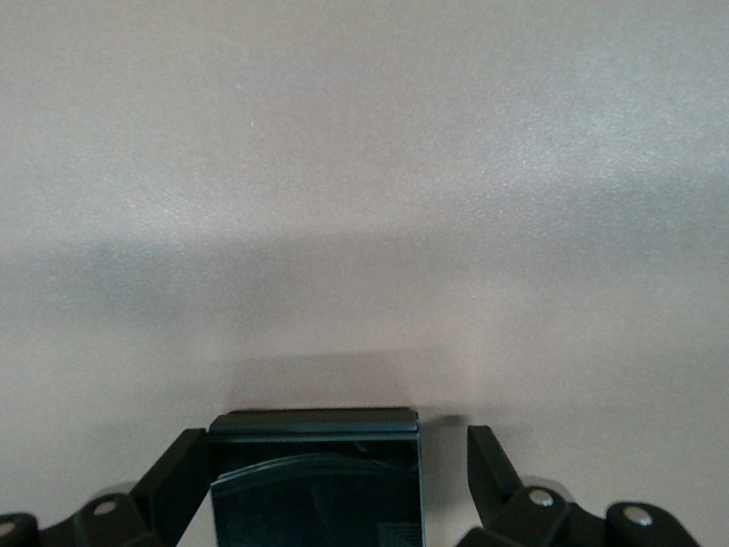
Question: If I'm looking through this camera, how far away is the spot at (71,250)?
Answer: About 155 millimetres.

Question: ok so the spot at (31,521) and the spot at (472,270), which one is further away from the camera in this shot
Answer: The spot at (472,270).

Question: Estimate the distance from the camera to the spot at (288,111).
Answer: About 143 millimetres.

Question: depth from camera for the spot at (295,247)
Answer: About 149 millimetres.

